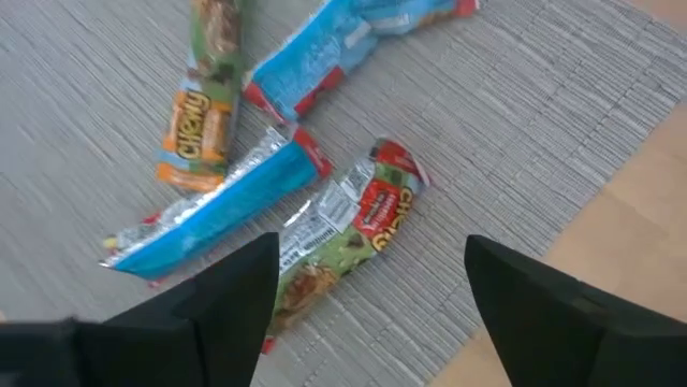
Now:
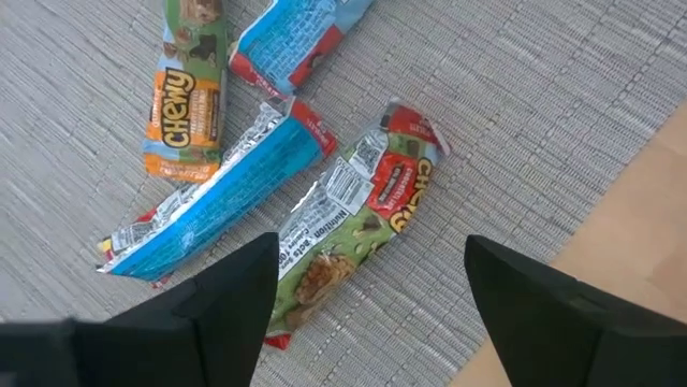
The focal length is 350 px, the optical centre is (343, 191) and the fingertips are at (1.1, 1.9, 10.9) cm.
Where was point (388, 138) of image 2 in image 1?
[375, 167]
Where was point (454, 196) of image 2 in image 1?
[431, 223]
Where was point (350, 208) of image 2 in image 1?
[338, 226]
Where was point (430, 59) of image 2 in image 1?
[419, 102]
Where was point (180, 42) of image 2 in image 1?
[202, 68]
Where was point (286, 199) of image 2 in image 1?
[280, 213]
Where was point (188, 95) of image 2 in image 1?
[204, 114]
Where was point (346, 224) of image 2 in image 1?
[333, 240]
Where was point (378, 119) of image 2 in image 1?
[368, 150]
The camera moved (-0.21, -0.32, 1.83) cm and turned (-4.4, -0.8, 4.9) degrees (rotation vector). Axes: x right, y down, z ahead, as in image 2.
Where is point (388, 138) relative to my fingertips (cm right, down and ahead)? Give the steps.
Match in image 1: (375, 167)
Lens distortion: small
Without the rotation = (375, 167) rotated by (4.4, 0.8, -4.9) degrees = (377, 137)
Disparity in x = 377 - 388 = -11 px
Pixels from centre = 377 - 343 = 34 px
Depth = (focal length * move right - pixels from centre * move ahead) / disparity = (350 * (-0.21) - 34 * 1.83) / (-11) = (-73.5 - 62.22) / (-11) = -135.72 / (-11) = 12.3 cm
Right of the camera = (x - centre x) * depth / focal length = (388 - 343) * 12.3 / 350 = 1.6 cm
Down from the camera = (y - centre y) * depth / focal length = (138 - 191) * 12.3 / 350 = -1.9 cm
From the fingertips = (right, down, depth) - fingertips = (1.6, -1.9, 12.3) - (1.1, 1.9, 10.9) = (0.5, -3.8, 1.4) cm
Between the fingers? no
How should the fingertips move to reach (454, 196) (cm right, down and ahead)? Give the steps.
Match in image 1: (431, 223)
Lens distortion: small
Without the rotation = (431, 223) rotated by (4.4, 0.8, -4.9) degrees = (437, 188)
Disparity in x = 437 - 454 = -17 px
Pixels from centre = 437 - 343 = 94 px
Depth = (focal length * move right - pixels from centre * move ahead) / disparity = (350 * (-0.21) - 94 * 1.83) / (-17) = (-73.5 - 172.02) / (-17) = -245.52 / (-17) = 14.4 cm
Right of the camera = (x - centre x) * depth / focal length = (454 - 343) * 14.4 / 350 = 4.6 cm
Down from the camera = (y - centre y) * depth / focal length = (196 - 191) * 14.4 / 350 = 0.2 cm
From the fingertips = (right, down, depth) - fingertips = (4.6, 0.2, 14.4) - (1.1, 1.9, 10.9) = (3.5, -1.7, 3.5) cm
Between the fingers? no
